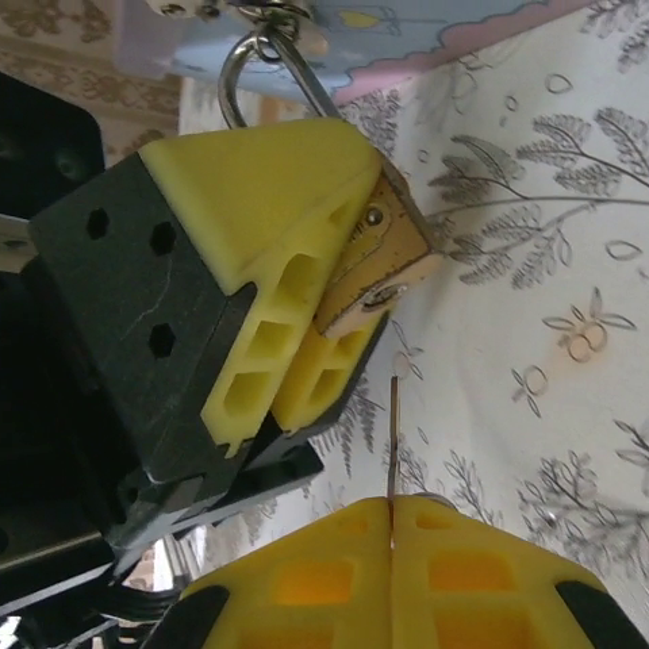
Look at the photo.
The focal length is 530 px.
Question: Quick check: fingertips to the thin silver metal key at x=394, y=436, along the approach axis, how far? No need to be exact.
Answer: 5cm

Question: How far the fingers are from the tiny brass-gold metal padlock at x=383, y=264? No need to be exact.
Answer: 5cm

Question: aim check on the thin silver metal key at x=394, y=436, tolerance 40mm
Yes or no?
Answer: Yes

